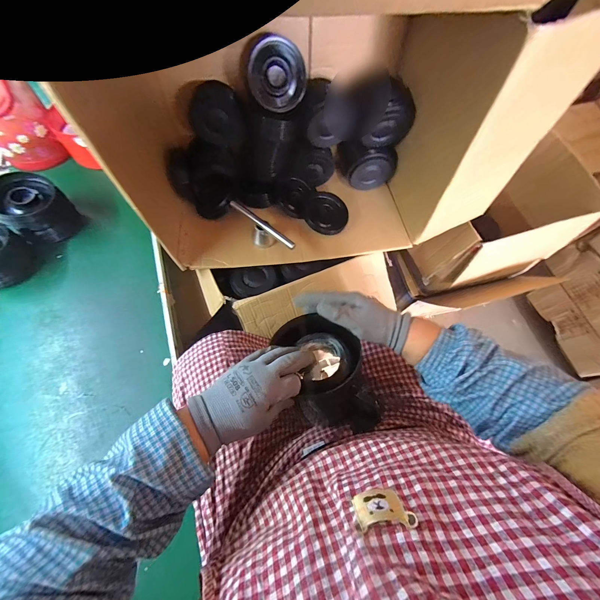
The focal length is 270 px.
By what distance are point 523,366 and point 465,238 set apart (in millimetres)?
589

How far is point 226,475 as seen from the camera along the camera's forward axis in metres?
0.401

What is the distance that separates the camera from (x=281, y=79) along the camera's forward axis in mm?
588

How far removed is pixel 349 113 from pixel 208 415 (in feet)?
2.404

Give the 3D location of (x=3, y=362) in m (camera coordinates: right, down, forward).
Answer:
(-0.588, 0.124, 0.536)

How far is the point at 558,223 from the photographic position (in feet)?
3.172

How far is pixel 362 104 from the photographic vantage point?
25.36 inches

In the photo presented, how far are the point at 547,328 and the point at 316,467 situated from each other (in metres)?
1.649

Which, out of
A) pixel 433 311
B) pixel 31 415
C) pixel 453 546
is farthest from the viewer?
pixel 433 311

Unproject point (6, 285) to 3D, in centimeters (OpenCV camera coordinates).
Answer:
(-66.0, -3.3, 60.9)

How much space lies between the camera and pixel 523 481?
212 mm

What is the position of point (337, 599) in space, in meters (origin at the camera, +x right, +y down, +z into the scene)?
(0.024, 0.196, 0.176)

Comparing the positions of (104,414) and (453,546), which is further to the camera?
(104,414)

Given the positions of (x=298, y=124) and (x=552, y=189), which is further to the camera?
(x=552, y=189)

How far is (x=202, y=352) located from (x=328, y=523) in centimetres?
34.1

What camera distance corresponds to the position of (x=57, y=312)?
1.895 ft

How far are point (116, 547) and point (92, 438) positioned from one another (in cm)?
34.9

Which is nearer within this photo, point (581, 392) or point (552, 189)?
point (581, 392)

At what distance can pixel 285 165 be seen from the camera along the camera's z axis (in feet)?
2.390

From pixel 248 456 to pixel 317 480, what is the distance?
0.162m

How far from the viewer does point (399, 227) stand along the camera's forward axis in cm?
72.9

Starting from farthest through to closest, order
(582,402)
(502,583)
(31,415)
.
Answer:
(31,415) → (582,402) → (502,583)

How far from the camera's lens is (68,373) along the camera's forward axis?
53.0 centimetres
